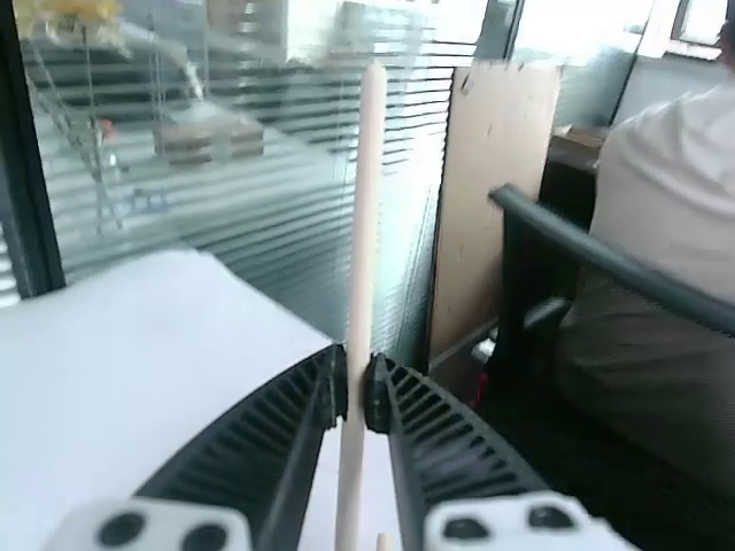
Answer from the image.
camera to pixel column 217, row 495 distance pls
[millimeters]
In this image, the depth of pixel column 217, row 495 is roughly 83 millimeters.
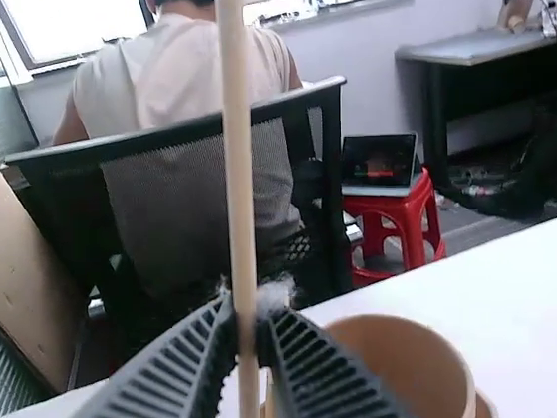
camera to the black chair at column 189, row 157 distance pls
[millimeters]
In this image, the depth of the black chair at column 189, row 157 is roughly 704 millimeters.
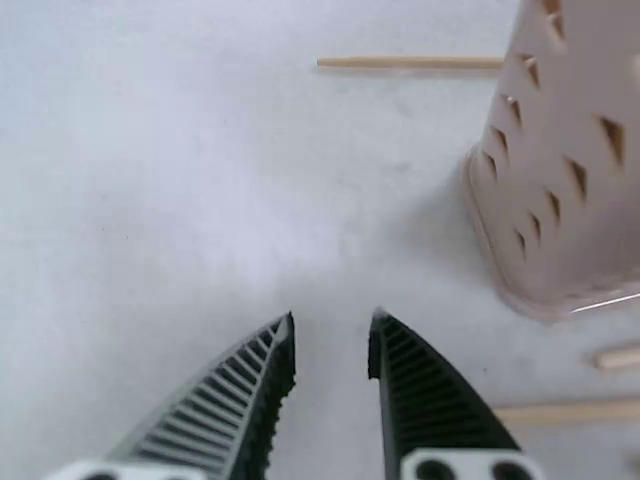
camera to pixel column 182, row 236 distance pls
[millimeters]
In this image, the depth of pixel column 182, row 236 is roughly 193 millimeters.
